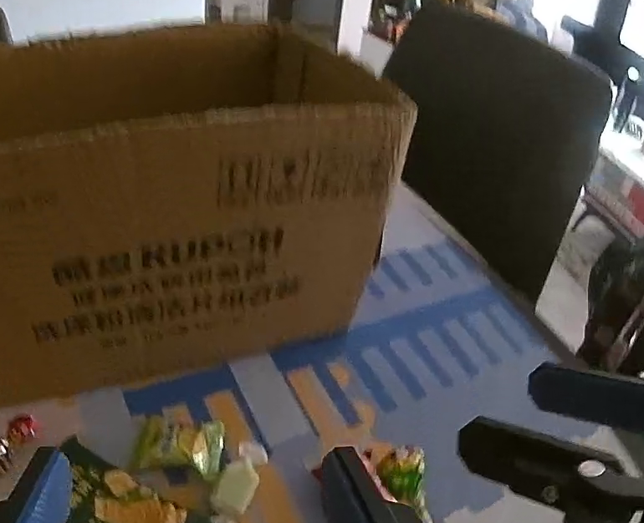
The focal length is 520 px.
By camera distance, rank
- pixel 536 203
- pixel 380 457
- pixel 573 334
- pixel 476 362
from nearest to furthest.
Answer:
pixel 380 457 < pixel 476 362 < pixel 536 203 < pixel 573 334

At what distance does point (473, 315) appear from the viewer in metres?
0.36

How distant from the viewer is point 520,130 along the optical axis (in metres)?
0.69

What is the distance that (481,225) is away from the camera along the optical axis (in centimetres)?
75.3

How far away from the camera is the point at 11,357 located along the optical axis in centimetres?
20.4

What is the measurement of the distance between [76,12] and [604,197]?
1.94m

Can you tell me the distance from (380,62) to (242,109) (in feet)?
7.32

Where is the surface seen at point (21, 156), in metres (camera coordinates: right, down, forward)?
(-0.100, -0.039, 0.151)

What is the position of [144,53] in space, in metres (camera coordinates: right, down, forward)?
(-0.101, -0.130, 0.283)

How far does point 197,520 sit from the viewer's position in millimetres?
200

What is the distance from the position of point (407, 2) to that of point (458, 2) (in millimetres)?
341

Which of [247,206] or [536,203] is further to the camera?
[536,203]

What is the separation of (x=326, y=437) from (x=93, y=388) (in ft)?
0.42

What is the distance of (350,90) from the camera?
269 mm

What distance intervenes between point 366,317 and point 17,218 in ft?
0.74

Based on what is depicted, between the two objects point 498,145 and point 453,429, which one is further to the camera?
point 498,145

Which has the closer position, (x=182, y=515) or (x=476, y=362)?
(x=182, y=515)

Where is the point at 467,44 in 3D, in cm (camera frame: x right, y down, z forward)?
(24.2, -33.7, 73.4)

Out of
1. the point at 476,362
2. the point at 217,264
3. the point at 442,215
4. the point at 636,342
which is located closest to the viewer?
the point at 217,264

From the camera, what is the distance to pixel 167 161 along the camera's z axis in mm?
181

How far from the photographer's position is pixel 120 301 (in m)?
0.21

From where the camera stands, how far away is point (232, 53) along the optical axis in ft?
1.02

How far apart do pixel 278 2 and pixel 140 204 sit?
364.6 cm
